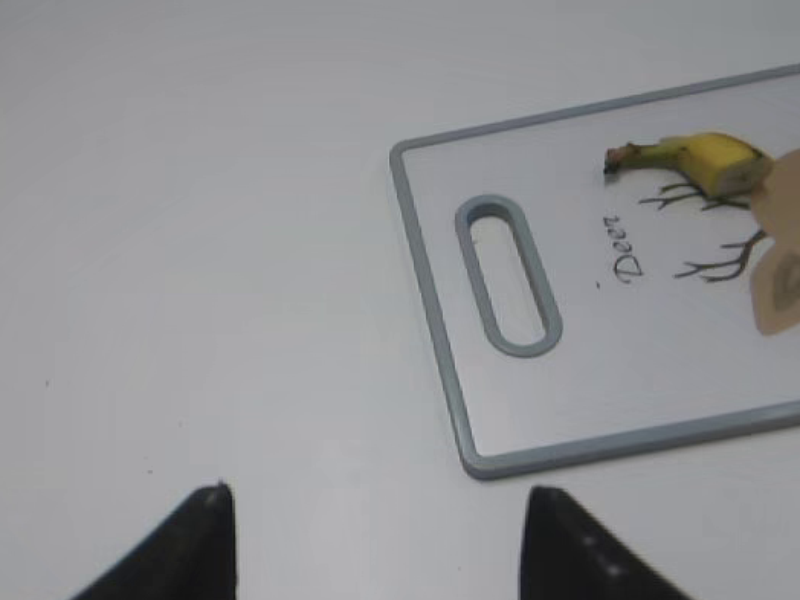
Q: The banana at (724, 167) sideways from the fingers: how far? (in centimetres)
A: Best guess: 18.6 centimetres to the right.
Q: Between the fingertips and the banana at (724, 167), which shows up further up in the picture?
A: In the picture, the banana at (724, 167) appears further up.
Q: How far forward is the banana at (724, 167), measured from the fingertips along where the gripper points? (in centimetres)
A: Close to 30.7 centimetres.
